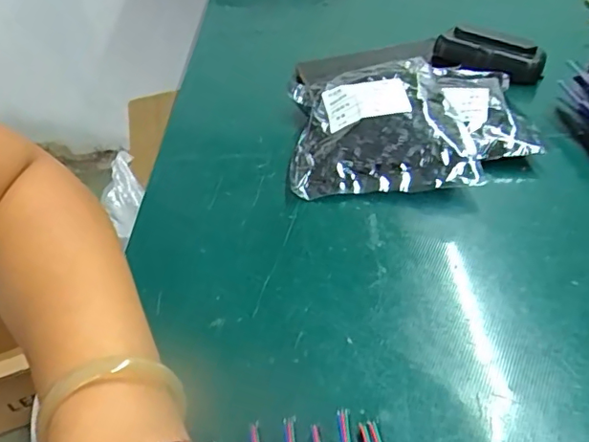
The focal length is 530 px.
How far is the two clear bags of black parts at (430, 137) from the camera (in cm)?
45.9
